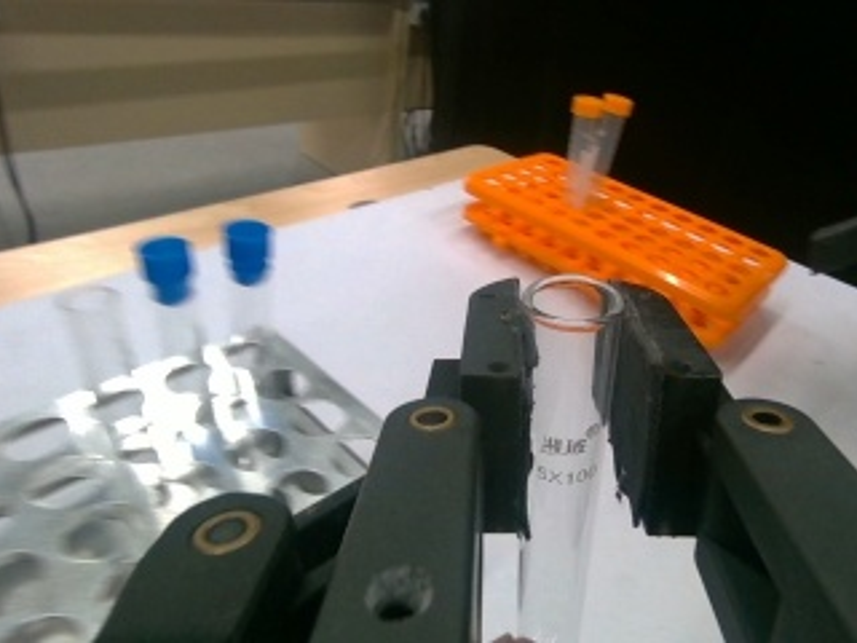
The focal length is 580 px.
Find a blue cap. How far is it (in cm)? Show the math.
Position in the image: (250, 234)
Endpoints: (249, 221), (249, 285)
Apparent size = 285 - 221 = 64 px
True size ≈ 2.3 cm
Depth = focal length · true size / apparent size = 580 · 2.3 / 64 = 20.8 cm
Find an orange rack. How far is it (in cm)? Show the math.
Position in the image: (630, 239)
Endpoints: (477, 171), (755, 305)
Apparent size = √((755 - 477)² + (305 - 171)²) = 309 px
True size ≈ 24.6 cm
Depth = focal length · true size / apparent size = 580 · 24.6 / 309 = 46.2 cm
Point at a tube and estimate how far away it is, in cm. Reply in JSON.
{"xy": [571, 304], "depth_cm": 10.0}
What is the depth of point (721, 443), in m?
0.072
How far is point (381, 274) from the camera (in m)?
0.431
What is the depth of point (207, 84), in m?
1.461
